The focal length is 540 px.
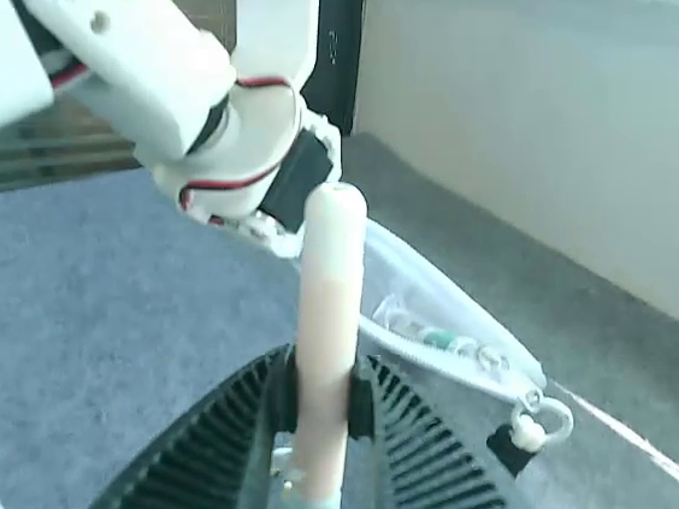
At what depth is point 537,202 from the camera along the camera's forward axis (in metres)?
0.556

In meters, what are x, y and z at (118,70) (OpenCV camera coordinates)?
(-0.053, -0.045, 0.134)

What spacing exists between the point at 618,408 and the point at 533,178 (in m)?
0.260

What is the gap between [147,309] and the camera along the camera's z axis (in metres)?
0.425

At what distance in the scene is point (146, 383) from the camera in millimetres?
362

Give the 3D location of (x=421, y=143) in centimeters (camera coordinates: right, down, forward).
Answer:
(10.3, -13.9, 67.8)

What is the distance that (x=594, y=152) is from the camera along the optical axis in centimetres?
49.2

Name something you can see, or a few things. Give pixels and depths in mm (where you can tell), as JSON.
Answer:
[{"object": "cream-coloured pen", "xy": [328, 296], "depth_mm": 108}, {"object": "see-through mesh pouch", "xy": [438, 319]}]

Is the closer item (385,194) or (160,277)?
(160,277)

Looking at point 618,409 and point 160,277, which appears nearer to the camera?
point 618,409

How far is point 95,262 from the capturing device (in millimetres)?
473

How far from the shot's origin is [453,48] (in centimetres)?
60.0

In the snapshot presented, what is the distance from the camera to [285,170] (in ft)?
0.592

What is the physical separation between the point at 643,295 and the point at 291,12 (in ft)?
1.435

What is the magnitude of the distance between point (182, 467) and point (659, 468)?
1.129ft

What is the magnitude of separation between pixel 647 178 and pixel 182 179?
0.422m

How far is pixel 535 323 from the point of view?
0.445 m

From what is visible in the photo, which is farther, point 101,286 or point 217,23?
point 217,23
